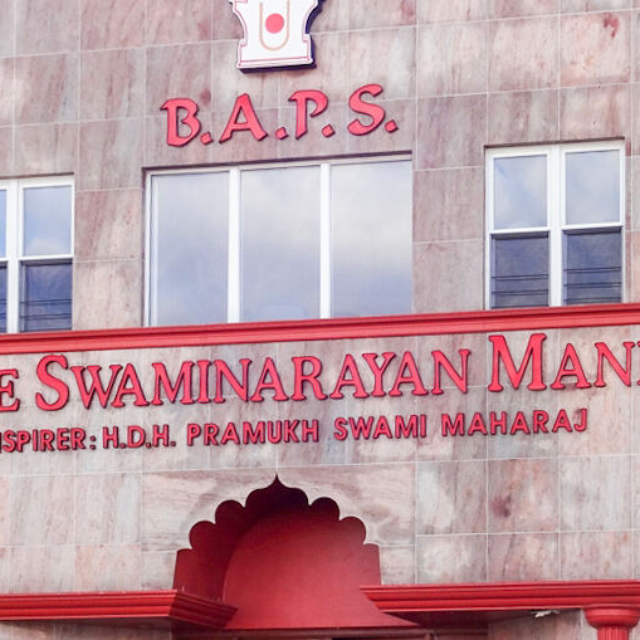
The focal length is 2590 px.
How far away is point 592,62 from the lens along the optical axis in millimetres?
27338

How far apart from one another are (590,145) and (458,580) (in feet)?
15.7

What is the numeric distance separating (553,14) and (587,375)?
3.88 metres

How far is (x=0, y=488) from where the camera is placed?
28.1 metres

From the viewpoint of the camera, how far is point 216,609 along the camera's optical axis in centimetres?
2841

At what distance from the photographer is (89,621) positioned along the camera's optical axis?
2796cm

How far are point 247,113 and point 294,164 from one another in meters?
0.76

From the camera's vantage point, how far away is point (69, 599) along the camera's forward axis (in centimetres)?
2757

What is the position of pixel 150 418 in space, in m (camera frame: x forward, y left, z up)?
(27.83, 1.82, -1.05)

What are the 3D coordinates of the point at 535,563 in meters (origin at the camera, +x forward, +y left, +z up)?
(26.60, -2.20, -2.49)

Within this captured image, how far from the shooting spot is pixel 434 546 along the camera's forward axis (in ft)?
88.2

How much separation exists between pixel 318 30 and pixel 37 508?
601 cm

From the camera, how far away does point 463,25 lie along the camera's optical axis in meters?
27.7

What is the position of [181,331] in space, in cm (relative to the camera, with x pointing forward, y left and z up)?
(2785, 149, -12)

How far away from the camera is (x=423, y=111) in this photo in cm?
2774

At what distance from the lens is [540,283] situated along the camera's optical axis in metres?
27.3

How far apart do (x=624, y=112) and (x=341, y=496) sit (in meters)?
4.99

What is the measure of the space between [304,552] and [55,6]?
669cm
